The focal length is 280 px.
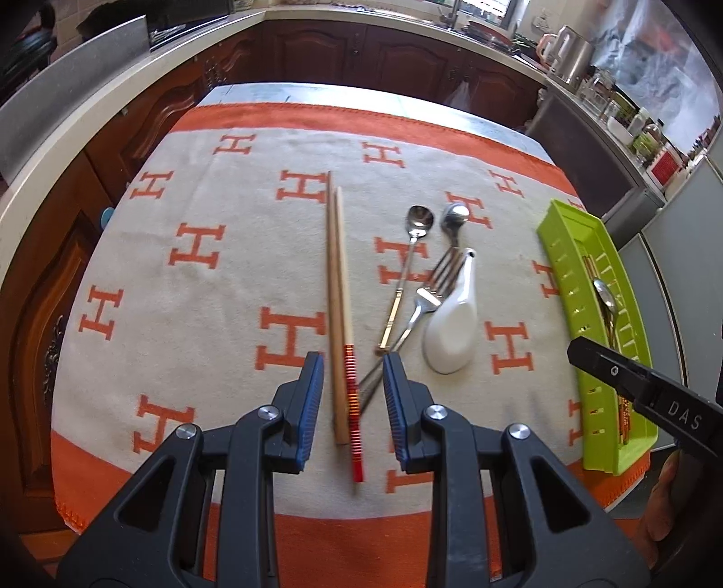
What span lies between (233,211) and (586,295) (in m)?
0.34

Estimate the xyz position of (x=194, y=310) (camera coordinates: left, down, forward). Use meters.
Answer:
(0.115, 0.018, 0.178)

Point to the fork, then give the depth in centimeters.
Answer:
[425,299], 21.0 centimeters

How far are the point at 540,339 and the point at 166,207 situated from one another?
0.37m

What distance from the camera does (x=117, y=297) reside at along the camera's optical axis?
0.17 metres

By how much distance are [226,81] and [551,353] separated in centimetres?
84.8

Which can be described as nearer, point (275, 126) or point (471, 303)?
point (471, 303)

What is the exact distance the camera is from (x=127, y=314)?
0.17 meters

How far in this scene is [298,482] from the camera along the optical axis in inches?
5.36

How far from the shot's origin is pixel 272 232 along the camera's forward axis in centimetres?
21.9

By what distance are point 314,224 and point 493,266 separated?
169 mm

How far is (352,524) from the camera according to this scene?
0.12 metres

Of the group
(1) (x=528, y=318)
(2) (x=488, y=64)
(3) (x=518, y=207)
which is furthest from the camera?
(2) (x=488, y=64)

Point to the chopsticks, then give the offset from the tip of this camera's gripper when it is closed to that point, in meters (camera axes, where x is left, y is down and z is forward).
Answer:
(338,290), offset (0.011, -0.031, 0.070)

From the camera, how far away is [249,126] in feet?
0.96

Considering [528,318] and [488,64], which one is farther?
[488,64]

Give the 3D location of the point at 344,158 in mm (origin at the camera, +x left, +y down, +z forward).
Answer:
(9, -136, 279)

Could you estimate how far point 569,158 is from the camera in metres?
0.66

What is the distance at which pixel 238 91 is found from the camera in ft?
1.17
